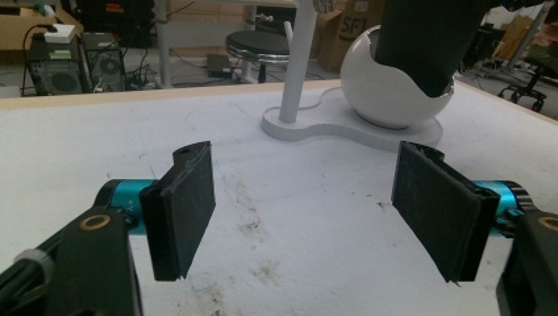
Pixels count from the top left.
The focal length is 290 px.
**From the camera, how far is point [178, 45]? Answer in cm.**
167.6 cm

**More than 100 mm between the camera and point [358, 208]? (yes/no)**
Yes

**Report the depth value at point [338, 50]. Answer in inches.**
100.1 in

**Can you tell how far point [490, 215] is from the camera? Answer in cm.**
6.8 cm

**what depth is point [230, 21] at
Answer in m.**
1.814 m

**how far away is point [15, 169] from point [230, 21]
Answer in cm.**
182.0 cm

